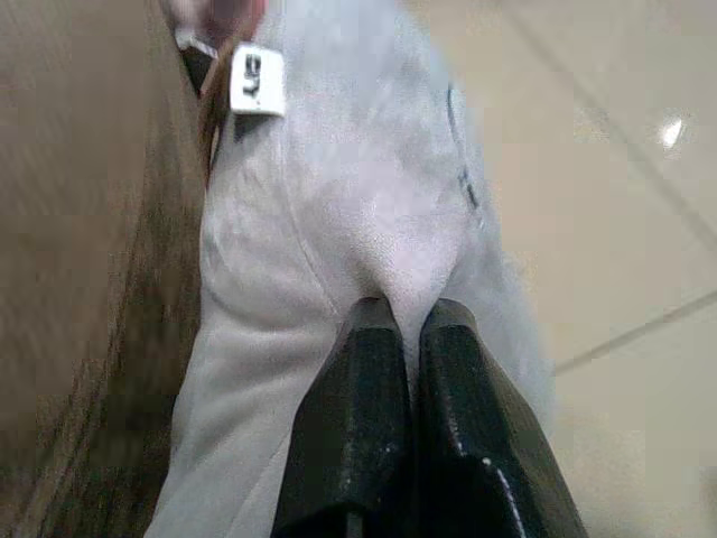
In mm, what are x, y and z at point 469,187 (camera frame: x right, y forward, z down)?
(30, 127, -23)

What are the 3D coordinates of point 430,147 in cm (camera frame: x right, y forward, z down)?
(2.1, 13.6, -3.6)

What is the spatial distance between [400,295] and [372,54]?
11.2cm

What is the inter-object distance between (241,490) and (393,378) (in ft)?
0.190

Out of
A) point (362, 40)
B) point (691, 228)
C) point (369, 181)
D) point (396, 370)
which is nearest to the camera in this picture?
point (396, 370)

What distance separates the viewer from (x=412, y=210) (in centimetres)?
11.3

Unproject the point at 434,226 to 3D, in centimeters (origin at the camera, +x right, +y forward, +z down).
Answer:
(1.7, 10.8, -1.0)

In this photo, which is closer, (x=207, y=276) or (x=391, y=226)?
(x=391, y=226)

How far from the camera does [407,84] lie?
160mm

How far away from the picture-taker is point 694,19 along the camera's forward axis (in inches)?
31.13

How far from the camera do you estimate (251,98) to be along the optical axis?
6.48 inches

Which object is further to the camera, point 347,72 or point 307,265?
point 347,72

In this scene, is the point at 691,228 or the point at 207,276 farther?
the point at 691,228

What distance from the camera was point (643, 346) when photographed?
1.658 feet

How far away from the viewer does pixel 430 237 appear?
0.105 m

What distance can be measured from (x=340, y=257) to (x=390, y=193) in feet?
0.073

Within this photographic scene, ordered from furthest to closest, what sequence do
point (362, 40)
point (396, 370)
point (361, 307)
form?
point (362, 40)
point (361, 307)
point (396, 370)

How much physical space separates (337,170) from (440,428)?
86 millimetres

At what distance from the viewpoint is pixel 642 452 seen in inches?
18.07

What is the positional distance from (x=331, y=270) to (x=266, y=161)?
57 millimetres

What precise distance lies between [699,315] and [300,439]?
0.608 metres

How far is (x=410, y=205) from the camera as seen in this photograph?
4.50 inches

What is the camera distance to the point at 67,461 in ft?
0.454
